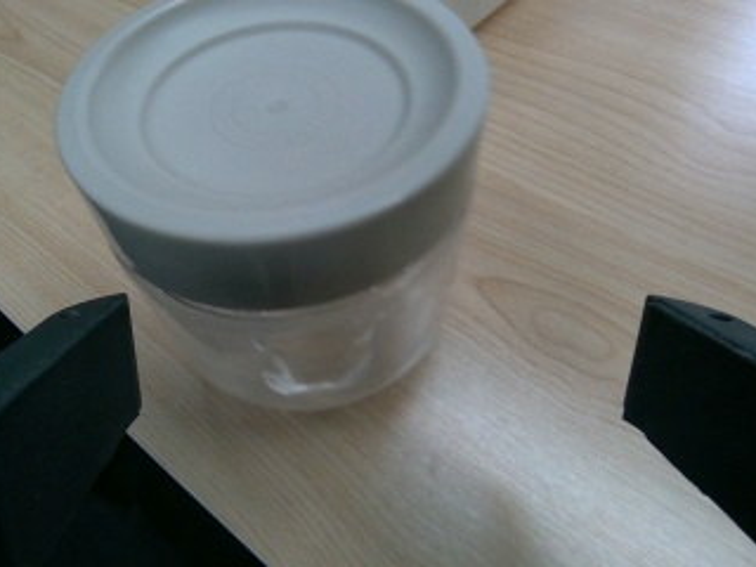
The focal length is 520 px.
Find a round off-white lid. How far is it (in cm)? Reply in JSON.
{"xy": [270, 119], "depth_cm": 9.8}
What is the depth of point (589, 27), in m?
0.24
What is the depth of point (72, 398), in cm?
6.9
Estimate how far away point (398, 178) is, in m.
0.08
